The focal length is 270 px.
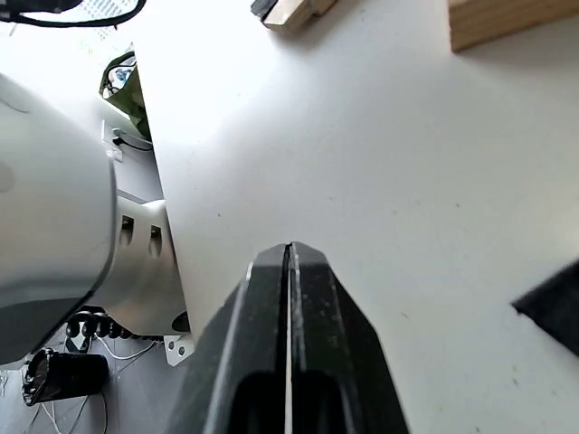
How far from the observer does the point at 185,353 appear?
305 mm

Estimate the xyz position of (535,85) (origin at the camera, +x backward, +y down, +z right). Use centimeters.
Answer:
(-11.7, -6.4, 10.6)

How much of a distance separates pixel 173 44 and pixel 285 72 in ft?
0.72

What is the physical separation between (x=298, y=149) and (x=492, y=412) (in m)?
0.16

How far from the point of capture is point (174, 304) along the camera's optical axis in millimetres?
222

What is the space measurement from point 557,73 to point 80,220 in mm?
237

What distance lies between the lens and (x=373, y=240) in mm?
132

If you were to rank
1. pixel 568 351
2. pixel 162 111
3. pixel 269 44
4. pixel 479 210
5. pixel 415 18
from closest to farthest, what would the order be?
pixel 568 351 < pixel 479 210 < pixel 415 18 < pixel 269 44 < pixel 162 111

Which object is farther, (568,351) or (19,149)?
(19,149)

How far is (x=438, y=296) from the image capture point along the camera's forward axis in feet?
0.36

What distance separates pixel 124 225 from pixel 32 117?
0.08 metres

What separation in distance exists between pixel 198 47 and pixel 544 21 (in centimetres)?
30.0

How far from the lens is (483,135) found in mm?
121

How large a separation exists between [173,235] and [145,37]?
0.36 meters

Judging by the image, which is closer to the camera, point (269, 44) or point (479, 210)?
point (479, 210)

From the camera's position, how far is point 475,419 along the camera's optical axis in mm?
94

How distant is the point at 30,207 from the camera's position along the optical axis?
12.7cm

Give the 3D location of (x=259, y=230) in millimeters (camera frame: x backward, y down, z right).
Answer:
(-171, -2, -19)

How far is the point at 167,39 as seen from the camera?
353mm

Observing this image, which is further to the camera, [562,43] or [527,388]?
[562,43]

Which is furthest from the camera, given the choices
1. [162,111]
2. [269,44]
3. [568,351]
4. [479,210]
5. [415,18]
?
[162,111]

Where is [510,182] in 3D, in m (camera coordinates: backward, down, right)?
(-0.110, -0.020, 0.088)

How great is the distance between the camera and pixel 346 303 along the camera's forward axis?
0.219 feet
